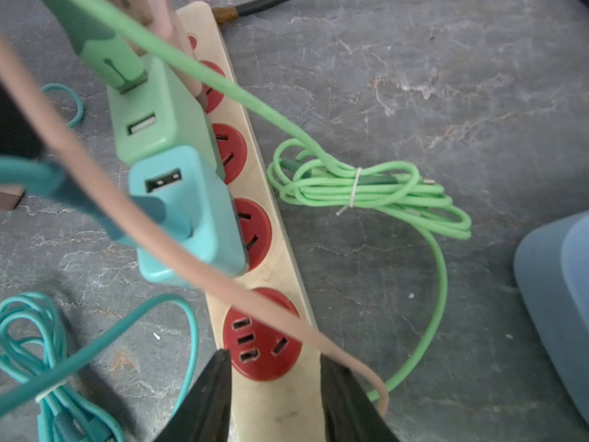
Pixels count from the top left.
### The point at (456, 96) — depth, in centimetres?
I'd say 16.3 cm.

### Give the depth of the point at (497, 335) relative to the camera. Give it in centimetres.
About 13.4 cm.

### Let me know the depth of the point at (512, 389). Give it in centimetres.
I'd estimate 12.8 cm.

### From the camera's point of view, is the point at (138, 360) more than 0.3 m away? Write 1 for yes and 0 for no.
0

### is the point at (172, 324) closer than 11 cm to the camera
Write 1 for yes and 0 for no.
0

